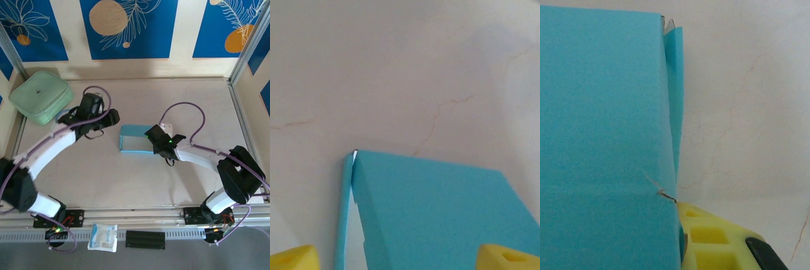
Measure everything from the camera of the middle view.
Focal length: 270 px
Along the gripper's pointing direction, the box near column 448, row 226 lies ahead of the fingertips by 4 inches.
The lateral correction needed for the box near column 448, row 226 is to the right.
